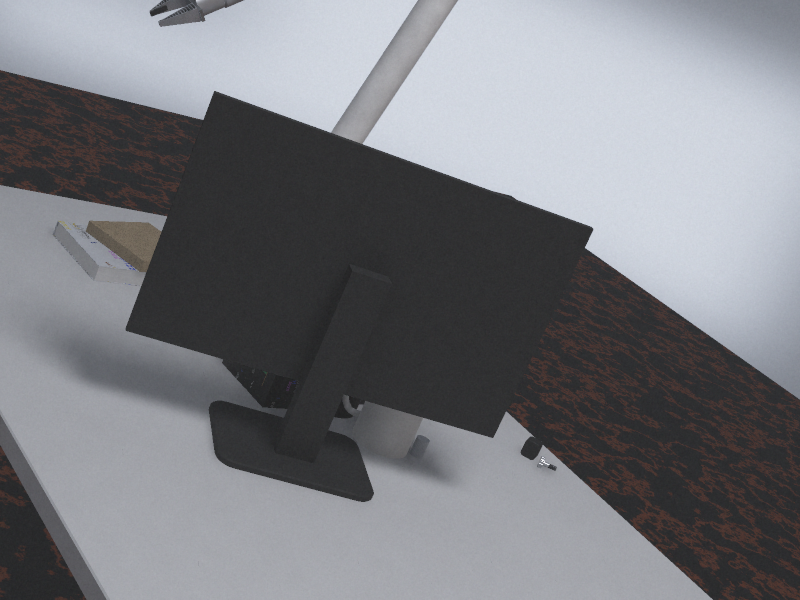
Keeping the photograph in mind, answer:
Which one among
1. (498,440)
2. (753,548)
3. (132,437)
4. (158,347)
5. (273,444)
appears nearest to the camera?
(132,437)

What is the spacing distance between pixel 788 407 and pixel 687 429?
121.2 cm

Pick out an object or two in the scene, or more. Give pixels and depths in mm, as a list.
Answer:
- cap [419,446]: 1907 mm

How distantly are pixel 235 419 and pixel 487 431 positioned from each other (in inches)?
13.52

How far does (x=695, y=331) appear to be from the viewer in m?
7.162

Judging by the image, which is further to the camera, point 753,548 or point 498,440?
point 753,548

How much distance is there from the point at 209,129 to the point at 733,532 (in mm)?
3535

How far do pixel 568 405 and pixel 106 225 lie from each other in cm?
328.9

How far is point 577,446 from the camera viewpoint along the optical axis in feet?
15.744

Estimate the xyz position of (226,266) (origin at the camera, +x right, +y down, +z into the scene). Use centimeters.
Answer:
(-21.6, -4.2, 163.4)

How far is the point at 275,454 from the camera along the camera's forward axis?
171.6cm

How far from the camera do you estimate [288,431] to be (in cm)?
171.1

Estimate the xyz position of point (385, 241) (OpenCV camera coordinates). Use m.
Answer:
(-0.018, -0.074, 1.663)

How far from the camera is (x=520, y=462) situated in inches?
80.97

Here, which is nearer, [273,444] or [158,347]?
[273,444]

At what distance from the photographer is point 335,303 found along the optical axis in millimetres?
1666

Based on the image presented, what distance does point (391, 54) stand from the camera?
2288 millimetres

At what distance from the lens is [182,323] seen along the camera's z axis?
1652 mm
